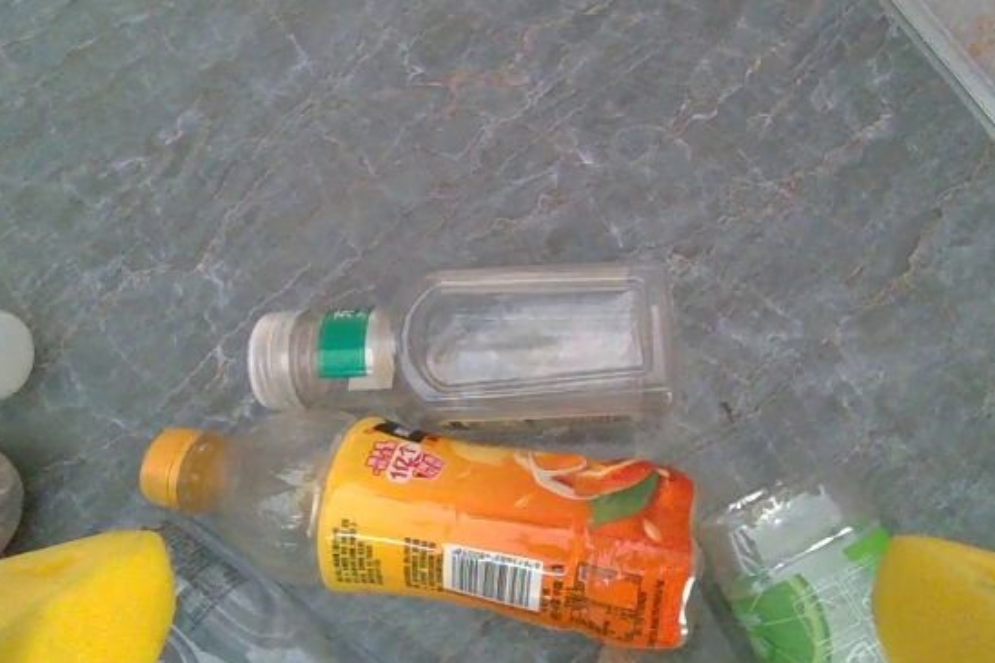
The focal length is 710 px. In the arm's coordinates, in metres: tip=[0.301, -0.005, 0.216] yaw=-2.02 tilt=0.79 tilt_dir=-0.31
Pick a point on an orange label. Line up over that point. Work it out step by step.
Orange label: at (556, 540)
Going straight down, the gripper lands at: (582, 551)
Offset right in the image ≈ -0.008 m
Offset up in the image ≈ 0.003 m
Image right, in the arm's axes = (cos(yaw), sin(yaw)) = (cos(-2.02), sin(-2.02)) = (-0.434, -0.901)
Image up, in the arm's axes = (-sin(yaw), cos(yaw)) = (0.901, -0.434)
Move = offset right · image right + offset up · image up = -0.008 · (-0.434, -0.901) + 0.003 · (0.901, -0.434) = (0.006, 0.006) m
Goal = tip + move = (0.301, -0.005) + (0.006, 0.006) = (0.307, 0.001) m
Distance to move = √(0.006² + 0.006²) = 0.008 m
Lined up before moving (within 0.02 m)? 0.008 < 0.02, so yes
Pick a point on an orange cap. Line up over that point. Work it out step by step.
Orange cap: at (164, 458)
Going straight down, the gripper lands at: (582, 551)
Offset right in the image ≈ -0.156 m
Offset up in the image ≈ 0.031 m
Image right, in the arm's axes = (cos(yaw), sin(yaw)) = (cos(-2.02), sin(-2.02)) = (-0.434, -0.901)
Image up, in the arm's axes = (-sin(yaw), cos(yaw)) = (0.901, -0.434)
Move = offset right · image right + offset up · image up = -0.156 · (-0.434, -0.901) + 0.031 · (0.901, -0.434) = (0.096, 0.127) m
Goal = tip + move = (0.301, -0.005) + (0.096, 0.127) = (0.397, 0.122) m
Distance to move = √(0.096² + 0.127²) = 0.159 m
Lined up before moving (within 0.02 m)? 0.159 ≥ 0.02, so no
